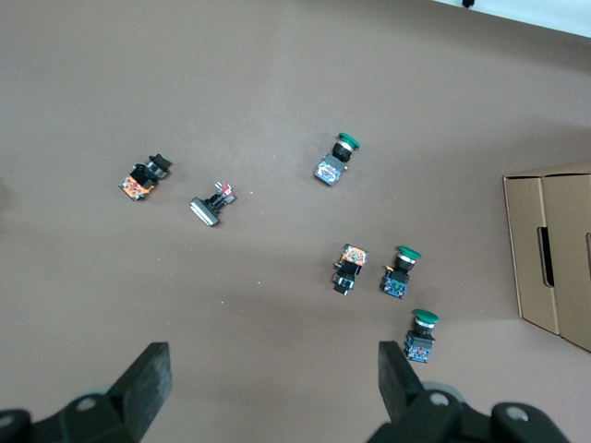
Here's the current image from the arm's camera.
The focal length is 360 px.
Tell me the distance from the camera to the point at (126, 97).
55.1 centimeters.
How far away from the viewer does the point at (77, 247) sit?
56.6 centimeters.
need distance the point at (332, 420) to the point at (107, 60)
68.6 centimeters.
